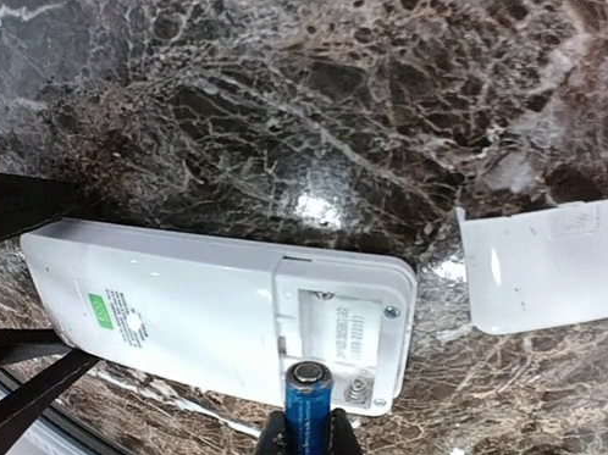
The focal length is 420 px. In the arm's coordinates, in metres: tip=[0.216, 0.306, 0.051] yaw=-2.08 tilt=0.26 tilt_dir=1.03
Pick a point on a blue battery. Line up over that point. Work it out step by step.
Blue battery: pixel (308, 433)
Spot straight below the gripper: (306, 426)
Gap right in the image ≈ 0.002 m
Gap up in the image ≈ 0.008 m
Image right, in the arm's axes = (cos(yaw), sin(yaw)) = (cos(-2.08), sin(-2.08)) = (-0.487, -0.873)
Image up, in the arm's axes = (-sin(yaw), cos(yaw)) = (0.873, -0.487)
Move = gap right × image right + gap up × image up = 0.002 × (-0.487, -0.873) + 0.008 × (0.873, -0.487) = (0.006, -0.006) m
Goal = tip + move = (0.216, 0.306) + (0.006, -0.006) = (0.222, 0.300) m
Distance to move = √(0.006² + (-0.006)²) = 0.008 m
Lined up before moving (within 0.02 m)? 0.008 < 0.02, so yes
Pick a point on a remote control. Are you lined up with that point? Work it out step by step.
Remote control: pixel (194, 311)
Spot straight below the gripper: (306, 426)
Gap right in the image ≈ -0.038 m
Gap up in the image ≈ 0.013 m
Image right, in the arm's axes = (cos(yaw), sin(yaw)) = (cos(-2.08), sin(-2.08)) = (-0.487, -0.873)
Image up, in the arm's axes = (-sin(yaw), cos(yaw)) = (0.873, -0.487)
Move = gap right × image right + gap up × image up = -0.038 × (-0.487, -0.873) + 0.013 × (0.873, -0.487) = (0.030, 0.027) m
Goal = tip + move = (0.216, 0.306) + (0.030, 0.027) = (0.246, 0.333) m
Distance to move = √(0.030² + 0.027²) = 0.040 m
Lined up (within 0.02 m)? 0.040 ≥ 0.02, so no
